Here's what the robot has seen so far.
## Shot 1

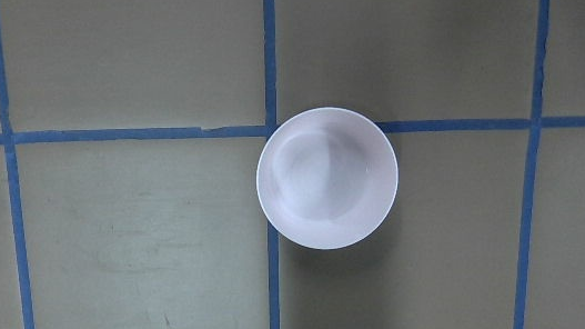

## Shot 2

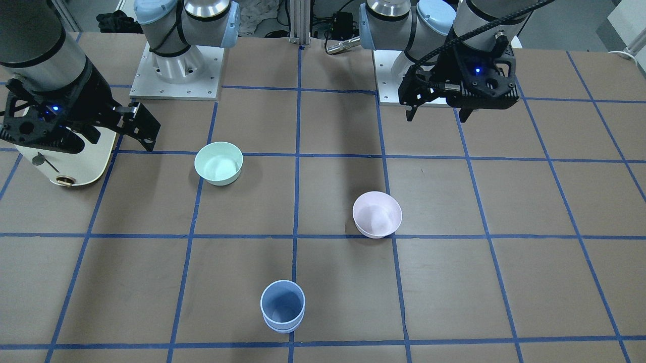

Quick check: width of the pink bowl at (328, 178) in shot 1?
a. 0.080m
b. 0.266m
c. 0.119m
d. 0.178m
c
